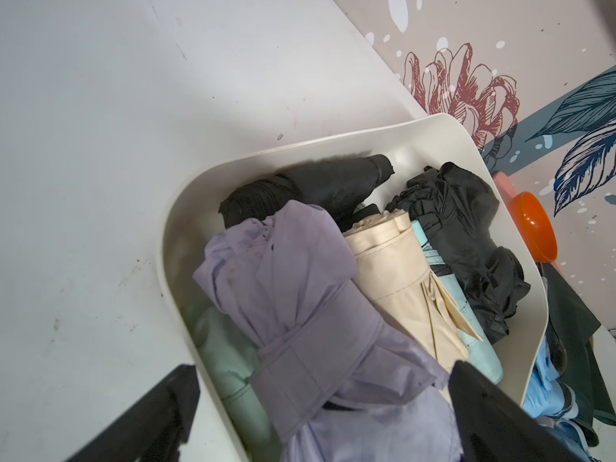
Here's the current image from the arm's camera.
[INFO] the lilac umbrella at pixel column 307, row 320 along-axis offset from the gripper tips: 2.6 cm.
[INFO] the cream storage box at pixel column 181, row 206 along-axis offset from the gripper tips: 5.6 cm.
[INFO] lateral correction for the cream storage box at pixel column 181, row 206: Left.
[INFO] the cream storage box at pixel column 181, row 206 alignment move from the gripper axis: 6.9 cm left / 3.8 cm up.
